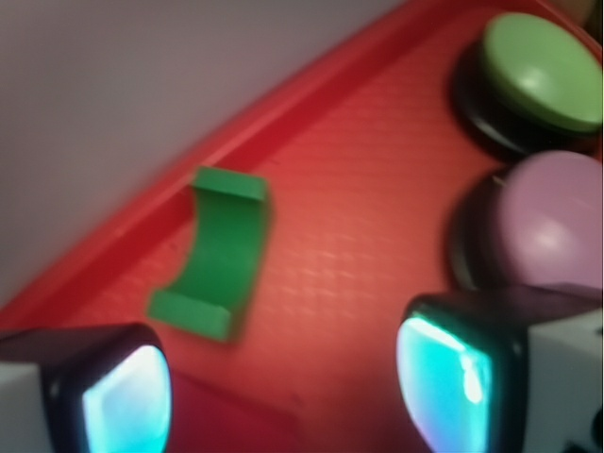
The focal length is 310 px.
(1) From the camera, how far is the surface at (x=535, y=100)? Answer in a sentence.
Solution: The scene depth at the surface at (x=535, y=100) is 12.6 cm.
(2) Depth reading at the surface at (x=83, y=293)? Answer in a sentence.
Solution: From the viewpoint of this photo, the surface at (x=83, y=293) is 14.0 cm away.
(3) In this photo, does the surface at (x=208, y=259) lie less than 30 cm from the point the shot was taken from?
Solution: yep
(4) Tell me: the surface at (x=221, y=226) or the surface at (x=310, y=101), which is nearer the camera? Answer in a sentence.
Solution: Between the surface at (x=221, y=226) and the surface at (x=310, y=101), the one that comes first in depth is the surface at (x=221, y=226).
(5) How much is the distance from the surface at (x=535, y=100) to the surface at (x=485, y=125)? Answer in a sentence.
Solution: The surface at (x=535, y=100) and the surface at (x=485, y=125) sit about 2.3 cm from each other.
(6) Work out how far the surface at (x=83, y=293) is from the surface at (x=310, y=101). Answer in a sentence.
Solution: Taking depth into account, the surface at (x=83, y=293) and the surface at (x=310, y=101) are 14.5 cm apart.
